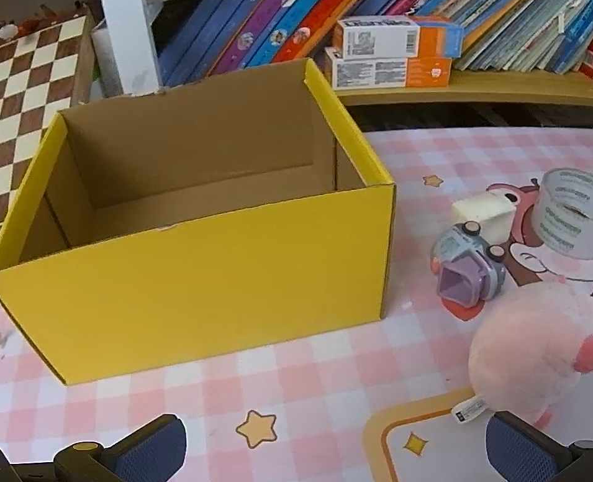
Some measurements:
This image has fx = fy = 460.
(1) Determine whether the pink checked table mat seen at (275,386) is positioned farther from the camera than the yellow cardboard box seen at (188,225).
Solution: yep
